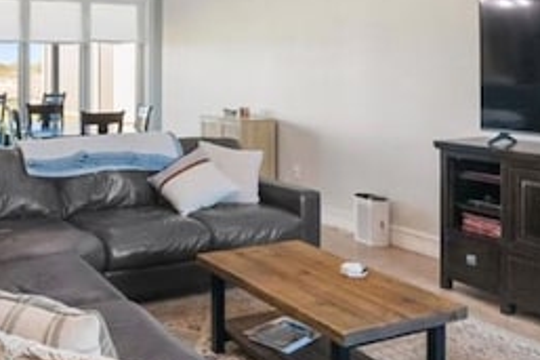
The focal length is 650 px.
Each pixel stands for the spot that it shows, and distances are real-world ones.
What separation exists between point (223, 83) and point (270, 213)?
3.28 meters

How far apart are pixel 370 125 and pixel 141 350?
11.7 feet

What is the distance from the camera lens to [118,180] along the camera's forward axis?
410 cm

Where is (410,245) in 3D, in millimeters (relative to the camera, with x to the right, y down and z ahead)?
(993, 445, 5066)

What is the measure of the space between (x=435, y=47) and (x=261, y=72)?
6.77 feet

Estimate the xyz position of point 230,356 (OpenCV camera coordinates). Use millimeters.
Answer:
(-201, 787, 3104)

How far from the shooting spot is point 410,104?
4980 mm

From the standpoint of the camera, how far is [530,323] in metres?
3.81

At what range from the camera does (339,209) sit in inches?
223

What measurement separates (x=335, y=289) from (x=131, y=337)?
89cm

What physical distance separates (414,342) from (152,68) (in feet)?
19.8

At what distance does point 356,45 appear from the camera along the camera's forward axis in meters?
5.35

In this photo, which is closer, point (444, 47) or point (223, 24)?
point (444, 47)

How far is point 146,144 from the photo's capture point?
168 inches

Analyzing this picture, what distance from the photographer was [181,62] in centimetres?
772

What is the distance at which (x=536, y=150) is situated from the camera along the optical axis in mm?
3809

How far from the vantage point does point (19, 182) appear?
380 centimetres

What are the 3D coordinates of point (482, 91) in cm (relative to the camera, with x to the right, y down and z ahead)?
(129, -57, 424)

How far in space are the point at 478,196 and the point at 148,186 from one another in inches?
80.2
